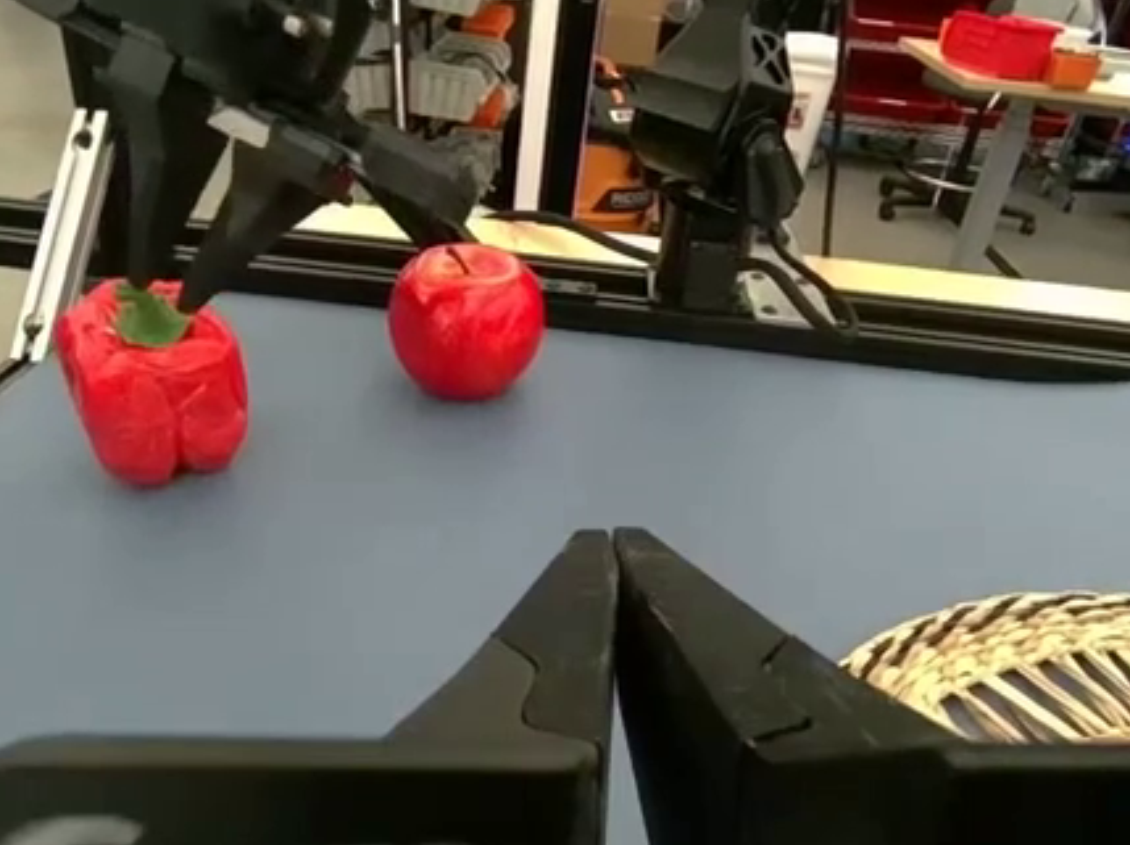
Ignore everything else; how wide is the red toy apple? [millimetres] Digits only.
78
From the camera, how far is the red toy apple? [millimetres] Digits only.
413
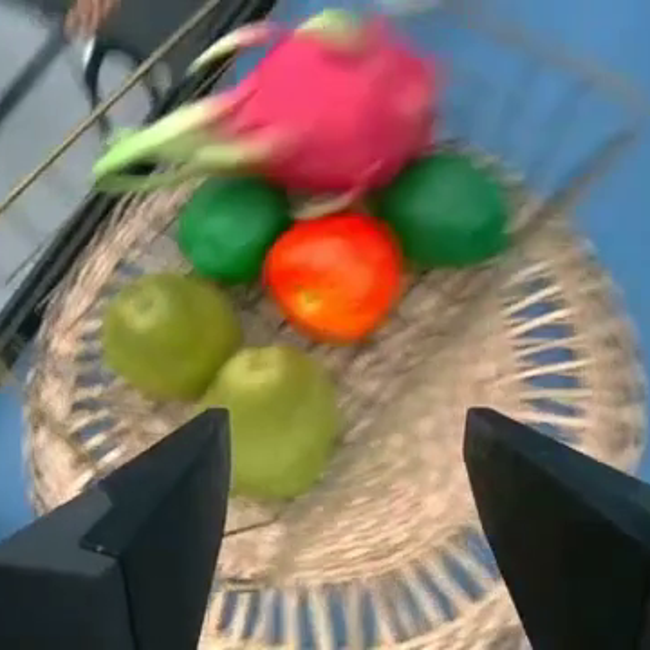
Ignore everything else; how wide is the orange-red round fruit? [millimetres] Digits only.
74
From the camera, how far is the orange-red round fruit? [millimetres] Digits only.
316
